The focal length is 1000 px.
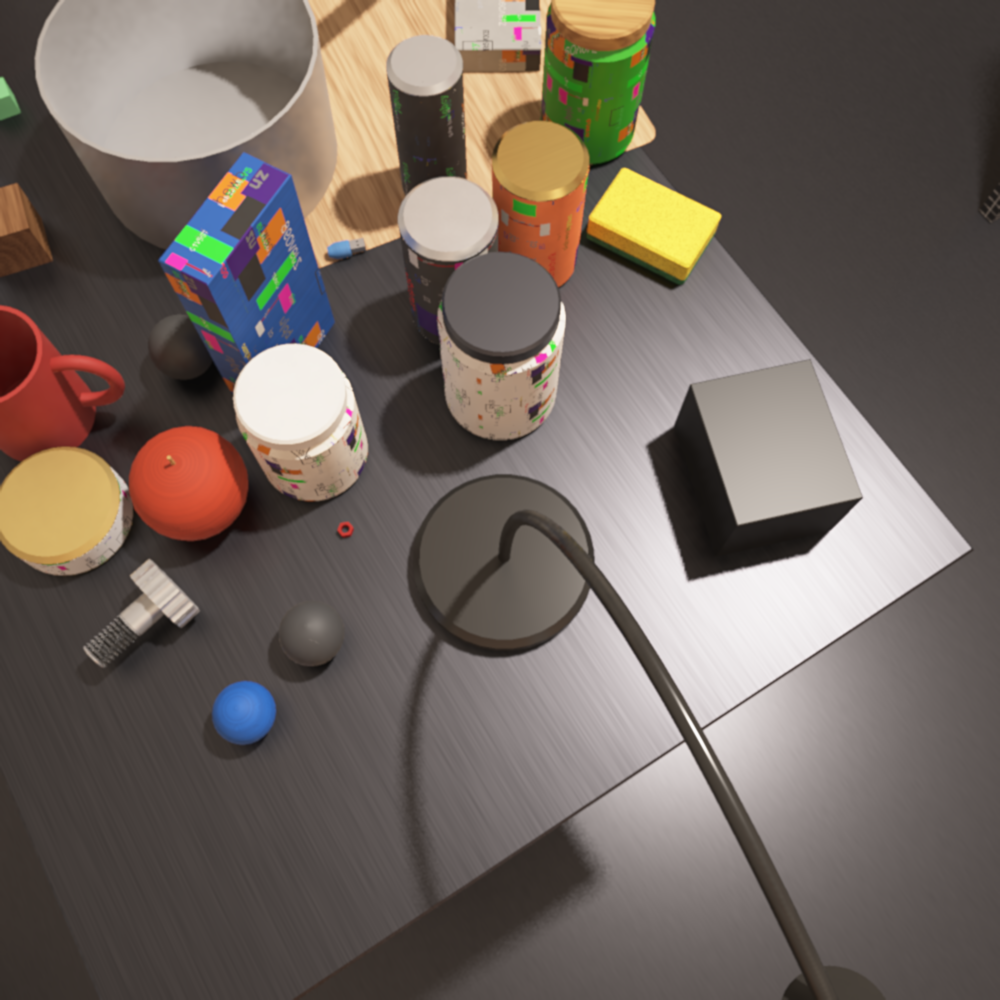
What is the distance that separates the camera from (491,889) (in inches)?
56.56

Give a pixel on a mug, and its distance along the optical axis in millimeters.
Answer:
(47,391), 667 millimeters

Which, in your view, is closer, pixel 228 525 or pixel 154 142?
pixel 228 525

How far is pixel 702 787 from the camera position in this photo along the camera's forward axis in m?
1.487

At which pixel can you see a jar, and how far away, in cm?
[501, 344], 61.6 cm

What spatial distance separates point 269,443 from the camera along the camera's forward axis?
626 mm

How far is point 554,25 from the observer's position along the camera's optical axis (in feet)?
2.346

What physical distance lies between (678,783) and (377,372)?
97.0 cm

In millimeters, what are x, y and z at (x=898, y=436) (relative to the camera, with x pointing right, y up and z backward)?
(673, 107, -1687)

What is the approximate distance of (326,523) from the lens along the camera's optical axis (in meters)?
0.709

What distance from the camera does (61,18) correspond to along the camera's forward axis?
0.730 meters

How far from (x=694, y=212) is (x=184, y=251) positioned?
390 mm

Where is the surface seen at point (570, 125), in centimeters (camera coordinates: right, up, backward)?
(5.5, 29.0, -77.5)

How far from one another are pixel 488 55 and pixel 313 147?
187 millimetres

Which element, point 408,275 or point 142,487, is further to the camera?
point 408,275

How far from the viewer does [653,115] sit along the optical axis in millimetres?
1920

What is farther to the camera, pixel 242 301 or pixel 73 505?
pixel 73 505

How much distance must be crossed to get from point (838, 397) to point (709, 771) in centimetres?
43.8

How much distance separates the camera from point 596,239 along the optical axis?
787mm
